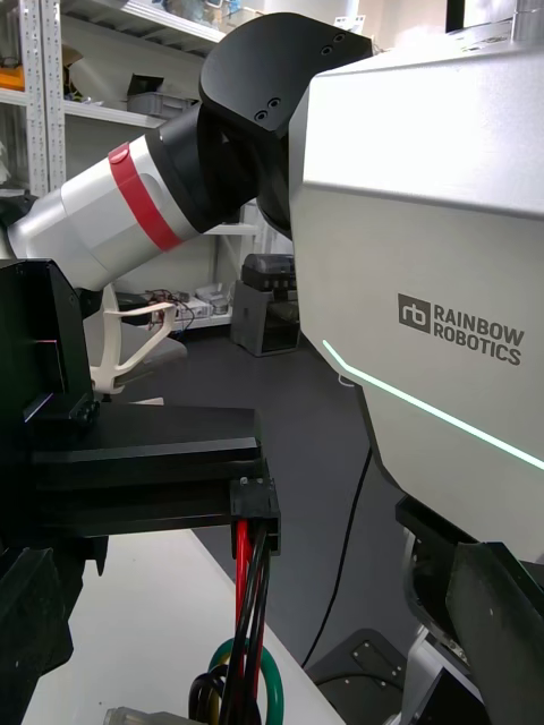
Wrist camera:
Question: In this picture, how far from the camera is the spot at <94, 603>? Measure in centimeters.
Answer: 48.7 cm.

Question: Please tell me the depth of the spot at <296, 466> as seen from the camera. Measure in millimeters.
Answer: 2214 mm.

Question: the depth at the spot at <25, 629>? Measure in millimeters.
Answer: 91 mm.

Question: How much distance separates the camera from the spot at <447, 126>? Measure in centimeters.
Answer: 17.3 cm.

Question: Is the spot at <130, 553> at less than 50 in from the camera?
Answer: Yes.

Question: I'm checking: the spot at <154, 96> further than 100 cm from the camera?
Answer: Yes.

